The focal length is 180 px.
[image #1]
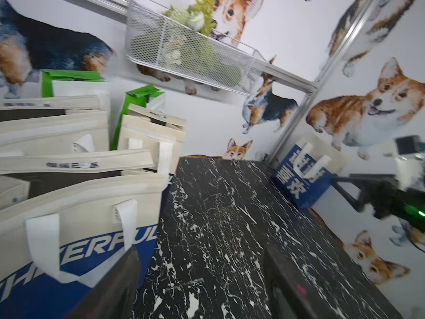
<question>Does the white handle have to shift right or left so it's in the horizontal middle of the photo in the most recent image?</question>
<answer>right</answer>
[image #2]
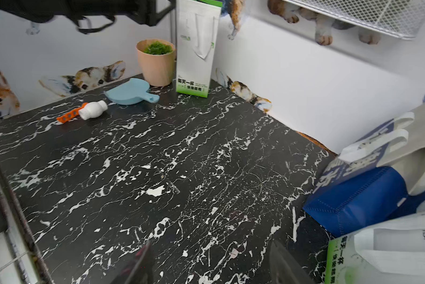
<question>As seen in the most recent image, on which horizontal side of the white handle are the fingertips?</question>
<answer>left</answer>
